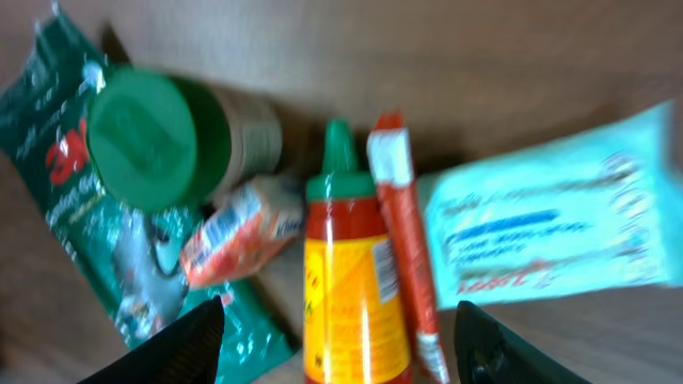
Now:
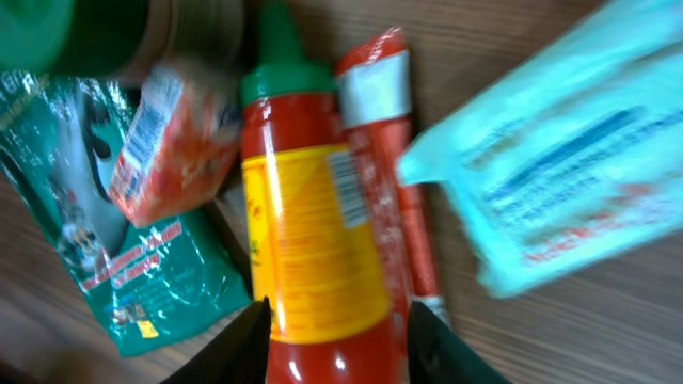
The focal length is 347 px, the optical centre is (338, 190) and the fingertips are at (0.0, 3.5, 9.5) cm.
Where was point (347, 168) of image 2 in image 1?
[385, 253]
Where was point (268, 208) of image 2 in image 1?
[325, 282]
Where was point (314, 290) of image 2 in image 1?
[353, 348]
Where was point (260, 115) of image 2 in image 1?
[324, 212]
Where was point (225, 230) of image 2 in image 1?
[267, 296]
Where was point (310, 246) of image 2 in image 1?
[354, 314]
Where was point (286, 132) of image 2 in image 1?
[343, 226]
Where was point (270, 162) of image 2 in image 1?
[329, 248]
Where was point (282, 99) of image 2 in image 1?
[341, 201]
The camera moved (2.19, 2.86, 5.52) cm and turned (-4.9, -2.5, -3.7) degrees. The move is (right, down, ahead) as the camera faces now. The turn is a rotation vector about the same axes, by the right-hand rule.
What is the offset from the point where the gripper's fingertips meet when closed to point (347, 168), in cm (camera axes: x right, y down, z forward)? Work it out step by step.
Same point in image 1: (385, 253)
Lens distortion: small
With the camera's turn undone = (385, 253) rotated by (4.9, 2.5, 3.7) degrees = (397, 226)
Shift in y = 226 - 168 = 58 px
Pixels from centre = 226 - 190 = 36 px
Depth = (focal length * move down - pixels from centre * move ahead) / shift = (347 * 2.86 - 36 * 5.52) / 58 = (992.42 - 198.72) / 58 = 793.7 / 58 = 13.7 cm
Right of the camera = (x - centre x) * depth / focal length = (347 - 338) * 13.7 / 347 = 0.4 cm
Down from the camera = (y - centre y) * depth / focal length = (168 - 190) * 13.7 / 347 = -0.9 cm
Offset = (right, down, depth) - fingertips = (0.4, -0.9, 13.7) - (0.0, 3.5, 9.5) = (0.4, -4.4, 4.2) cm
Between the fingers? no
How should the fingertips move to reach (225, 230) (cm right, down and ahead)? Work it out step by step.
Same point in image 1: (267, 296)
Lens distortion: small
With the camera's turn undone = (267, 296) rotated by (4.9, 2.5, 3.7) degrees = (278, 259)
Shift in x = 278 - 225 = 53 px
Pixels from centre = 278 - 338 = -60 px
Depth = (focal length * move right - pixels from centre * move ahead) / shift = (347 * 2.19 - (-60) * 5.52) / 53 = (759.93 - (-331.2)) / 53 = 1091.13 / 53 = 20.6 cm
Right of the camera = (x - centre x) * depth / focal length = (225 - 338) * 20.6 / 347 = -6.7 cm
Down from the camera = (y - centre y) * depth / focal length = (230 - 190) * 20.6 / 347 = 2.4 cm
Offset = (right, down, depth) - fingertips = (-6.7, 2.4, 20.6) - (0.0, 3.5, 9.5) = (-6.7, -1.1, 11.1) cm
Between the fingers? no
